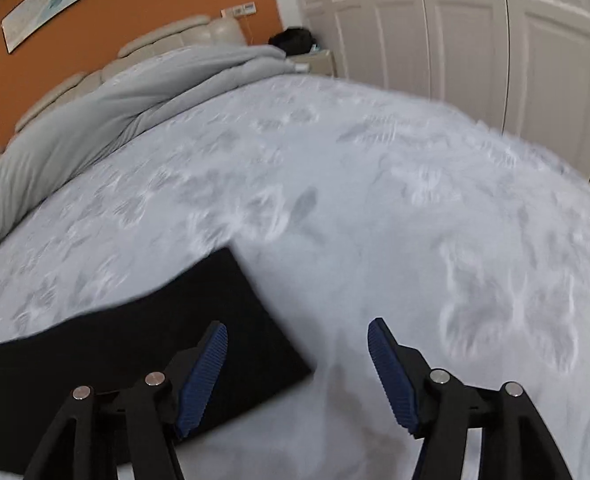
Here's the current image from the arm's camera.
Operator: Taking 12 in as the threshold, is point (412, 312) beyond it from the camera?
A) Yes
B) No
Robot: B
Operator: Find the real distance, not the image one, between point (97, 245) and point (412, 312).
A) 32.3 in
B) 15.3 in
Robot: B
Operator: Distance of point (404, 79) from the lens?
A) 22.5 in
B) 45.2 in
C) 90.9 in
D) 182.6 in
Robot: B
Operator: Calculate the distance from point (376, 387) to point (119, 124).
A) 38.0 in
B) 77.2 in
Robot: A
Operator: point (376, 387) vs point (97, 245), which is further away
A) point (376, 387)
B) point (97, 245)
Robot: B
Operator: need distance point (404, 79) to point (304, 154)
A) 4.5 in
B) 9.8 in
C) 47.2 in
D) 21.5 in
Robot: C
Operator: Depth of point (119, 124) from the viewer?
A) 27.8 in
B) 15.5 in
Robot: A
